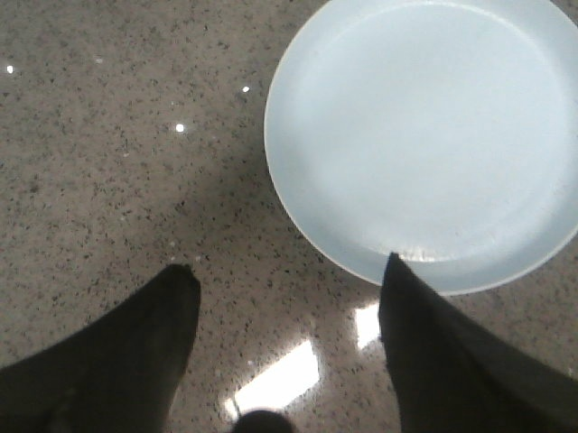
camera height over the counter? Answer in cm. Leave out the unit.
26.1
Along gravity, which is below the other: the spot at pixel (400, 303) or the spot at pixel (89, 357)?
spot at pixel (400, 303)
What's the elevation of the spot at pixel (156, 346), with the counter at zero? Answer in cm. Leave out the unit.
16.9
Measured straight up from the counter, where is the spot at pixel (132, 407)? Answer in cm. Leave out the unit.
17.8
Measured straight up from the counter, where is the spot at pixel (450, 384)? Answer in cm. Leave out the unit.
17.5
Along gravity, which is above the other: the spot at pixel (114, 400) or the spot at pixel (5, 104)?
spot at pixel (114, 400)
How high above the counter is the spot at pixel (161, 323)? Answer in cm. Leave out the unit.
16.7
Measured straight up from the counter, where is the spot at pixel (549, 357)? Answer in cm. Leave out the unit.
0.0
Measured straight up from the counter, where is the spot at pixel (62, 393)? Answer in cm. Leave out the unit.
19.8
